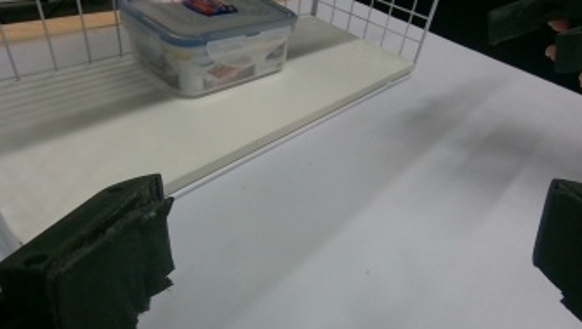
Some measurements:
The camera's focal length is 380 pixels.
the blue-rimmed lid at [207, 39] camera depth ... 0.275 m
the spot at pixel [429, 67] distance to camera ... 0.457 m
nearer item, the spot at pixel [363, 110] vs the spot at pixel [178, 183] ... the spot at pixel [178, 183]
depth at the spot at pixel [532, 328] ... 0.194 m
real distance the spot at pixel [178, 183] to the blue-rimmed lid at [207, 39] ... 0.109 m
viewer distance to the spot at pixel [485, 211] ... 0.265 m
